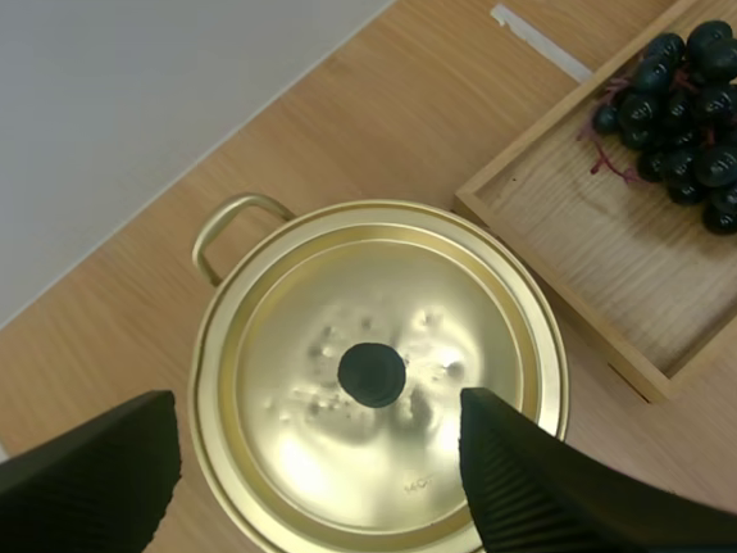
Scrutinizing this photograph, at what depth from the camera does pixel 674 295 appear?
0.280 metres

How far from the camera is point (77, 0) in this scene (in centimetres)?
22.1

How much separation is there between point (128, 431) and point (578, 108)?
31.1 cm

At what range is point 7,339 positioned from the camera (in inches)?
13.05

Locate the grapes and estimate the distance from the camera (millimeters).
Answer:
(694, 93), 263 millimeters

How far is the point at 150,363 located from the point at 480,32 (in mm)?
317

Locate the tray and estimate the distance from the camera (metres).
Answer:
(591,248), 0.294 metres

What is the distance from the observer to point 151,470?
0.101 metres

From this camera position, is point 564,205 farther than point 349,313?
Yes

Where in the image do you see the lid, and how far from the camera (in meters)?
[463, 311], 0.231 meters

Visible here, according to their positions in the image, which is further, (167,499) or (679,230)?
(679,230)

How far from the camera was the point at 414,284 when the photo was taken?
0.238 metres

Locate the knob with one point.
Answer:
(372, 374)

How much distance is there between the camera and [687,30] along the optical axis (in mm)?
324

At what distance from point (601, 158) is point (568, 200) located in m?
0.031

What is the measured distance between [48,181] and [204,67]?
0.110m

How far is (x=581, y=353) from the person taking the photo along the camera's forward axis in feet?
0.940

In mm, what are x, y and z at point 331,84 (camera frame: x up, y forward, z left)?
(137, 356, 26)

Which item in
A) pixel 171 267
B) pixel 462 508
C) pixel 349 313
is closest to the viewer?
pixel 462 508

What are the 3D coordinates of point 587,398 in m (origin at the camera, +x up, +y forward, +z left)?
(-0.069, 0.280, -0.124)

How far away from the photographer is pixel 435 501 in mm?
210
